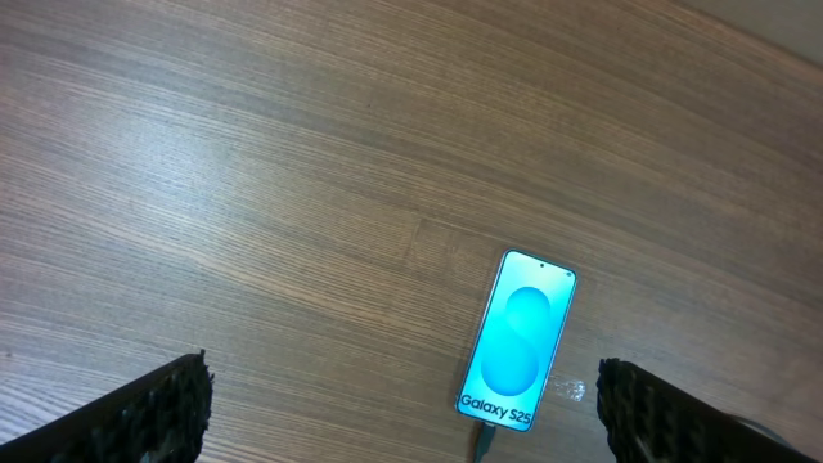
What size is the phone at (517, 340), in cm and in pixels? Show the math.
Real size ≈ 14.5 cm
Edge pixels: (491, 422), (543, 260)
Size in the image = √((543 − 491)² + (422 − 260)²) = 170 px
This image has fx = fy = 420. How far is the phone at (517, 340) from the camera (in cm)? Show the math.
Distance = focal length × real size ÷ size in the image = 420 × 14.5 ÷ 170 = 35.8 cm
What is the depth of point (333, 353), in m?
0.344
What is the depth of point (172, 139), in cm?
33.6
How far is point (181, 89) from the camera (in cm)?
33.9
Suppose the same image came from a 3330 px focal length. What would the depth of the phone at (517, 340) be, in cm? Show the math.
Distance = focal length × real size ÷ size in the image = 3330 × 14.5 ÷ 170 = 284.0 cm
